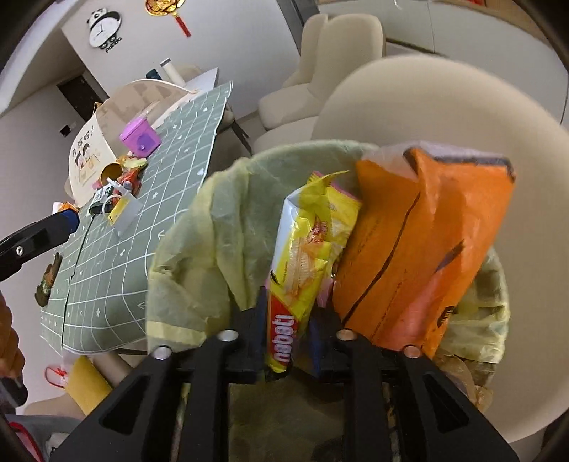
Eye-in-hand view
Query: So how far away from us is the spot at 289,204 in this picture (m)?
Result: Maybe 0.091 meters.
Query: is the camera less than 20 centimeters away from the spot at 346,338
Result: Yes
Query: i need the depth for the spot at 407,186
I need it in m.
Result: It's about 0.096 meters away.
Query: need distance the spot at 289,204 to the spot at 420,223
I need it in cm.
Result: Somewhere around 6.0 centimeters.
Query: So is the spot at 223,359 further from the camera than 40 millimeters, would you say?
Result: Yes
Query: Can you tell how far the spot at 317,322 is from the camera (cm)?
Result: It's about 8.7 centimeters away.
